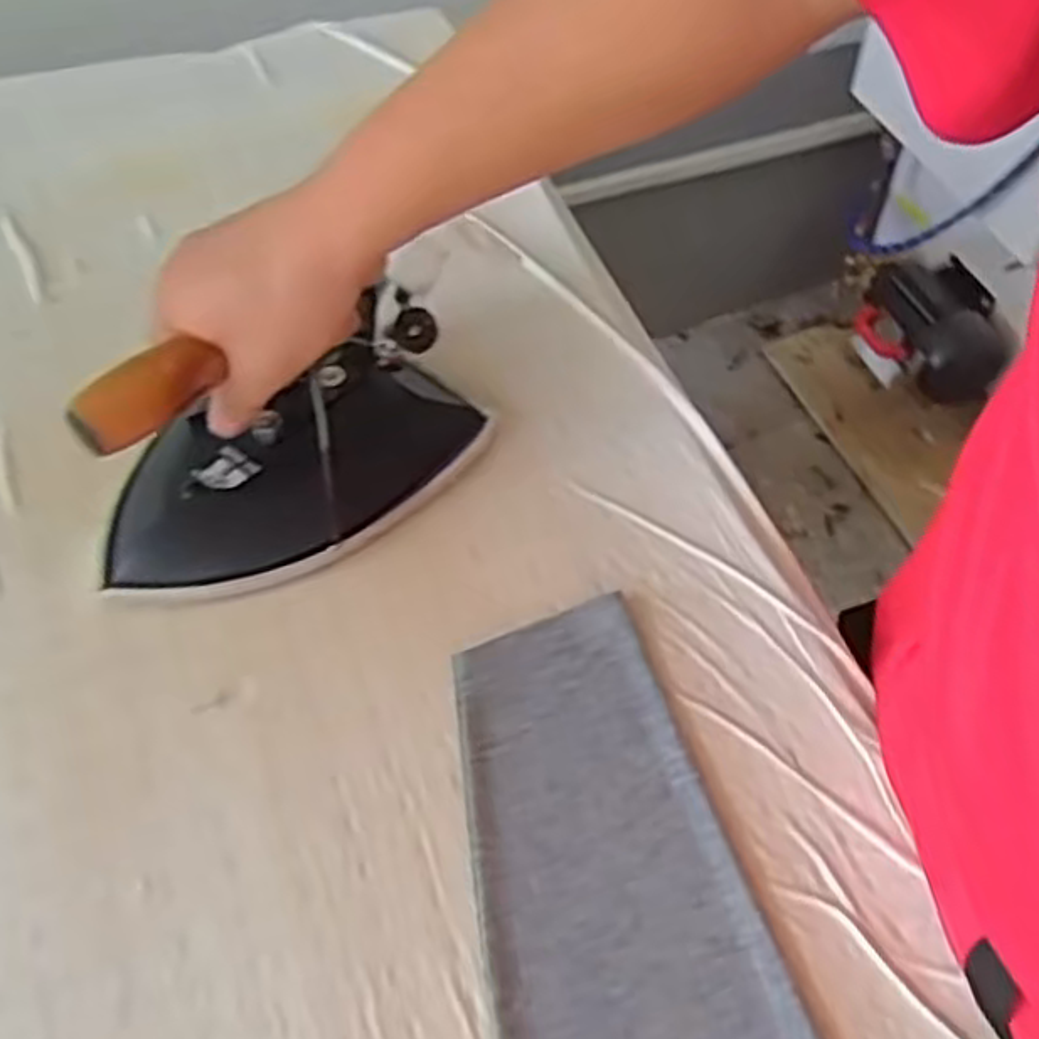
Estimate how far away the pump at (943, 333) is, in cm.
147.4
